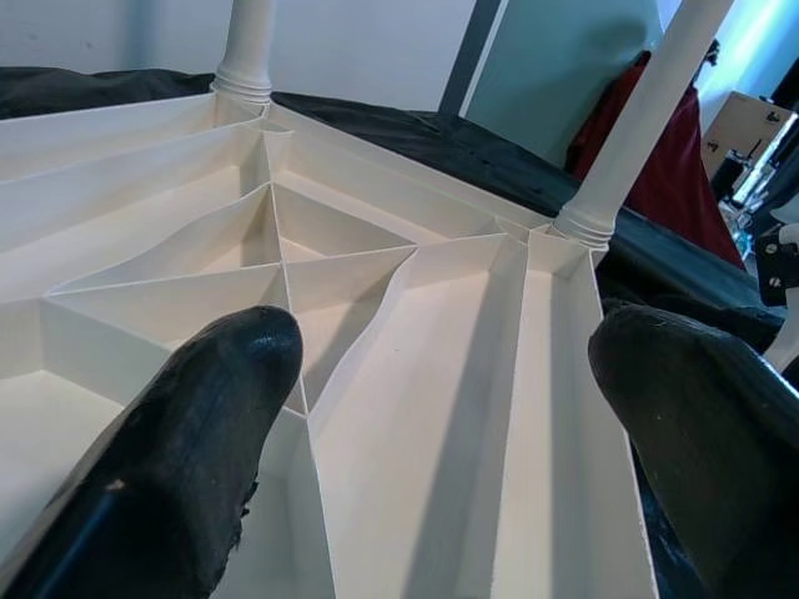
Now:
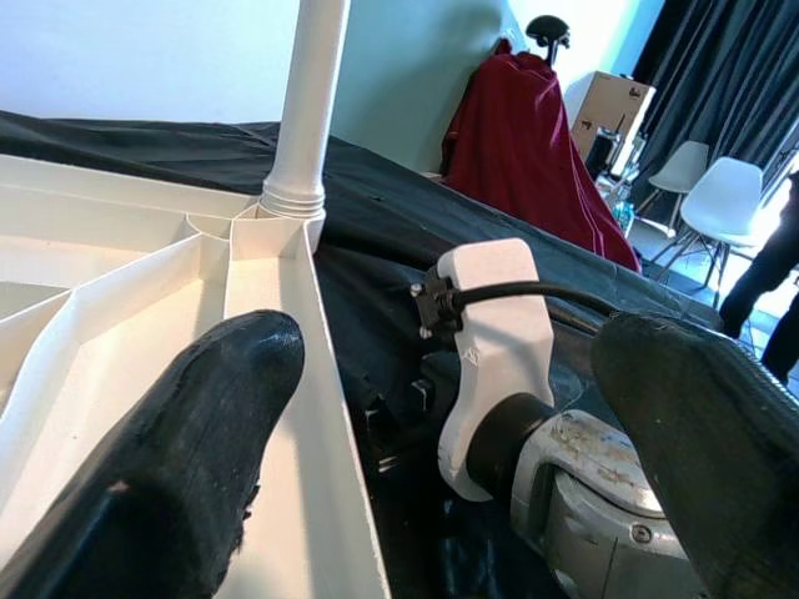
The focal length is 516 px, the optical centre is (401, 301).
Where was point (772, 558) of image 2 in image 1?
on the gripper
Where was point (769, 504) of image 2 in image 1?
on the gripper
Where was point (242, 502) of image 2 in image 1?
on the gripper
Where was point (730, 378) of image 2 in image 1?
on the gripper
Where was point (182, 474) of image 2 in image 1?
on the gripper
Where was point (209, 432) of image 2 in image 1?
on the gripper
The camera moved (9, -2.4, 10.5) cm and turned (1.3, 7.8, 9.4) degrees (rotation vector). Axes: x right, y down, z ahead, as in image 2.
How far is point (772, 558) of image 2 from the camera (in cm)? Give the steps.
Match in image 1: it moves with the camera, so can't triangulate
Depth by eye ≈ 6.1 cm
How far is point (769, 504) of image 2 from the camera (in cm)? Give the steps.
Match in image 1: it moves with the camera, so can't triangulate
Depth by eye ≈ 6.1 cm
